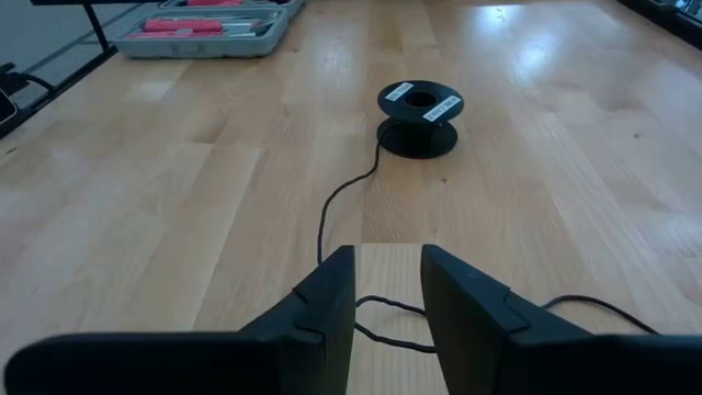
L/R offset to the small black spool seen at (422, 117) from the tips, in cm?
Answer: Right 4.0 cm
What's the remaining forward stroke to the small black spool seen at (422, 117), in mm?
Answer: Around 174 mm
